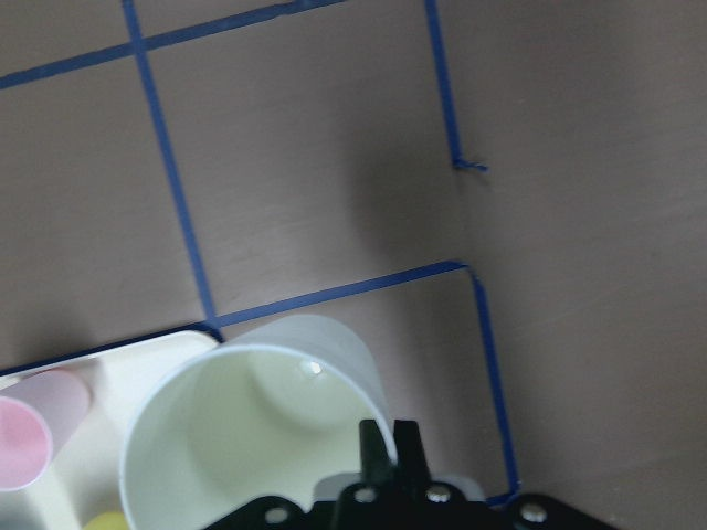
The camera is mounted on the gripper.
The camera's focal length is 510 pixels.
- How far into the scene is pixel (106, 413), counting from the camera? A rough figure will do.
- 463 millimeters
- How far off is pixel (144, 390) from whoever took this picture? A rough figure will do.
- 462 millimeters
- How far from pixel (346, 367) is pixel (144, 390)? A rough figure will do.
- 372 millimeters
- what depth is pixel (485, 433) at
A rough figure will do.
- 489 millimeters
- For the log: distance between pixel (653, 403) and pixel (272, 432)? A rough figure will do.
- 434 millimeters
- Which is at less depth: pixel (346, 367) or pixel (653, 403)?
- pixel (346, 367)
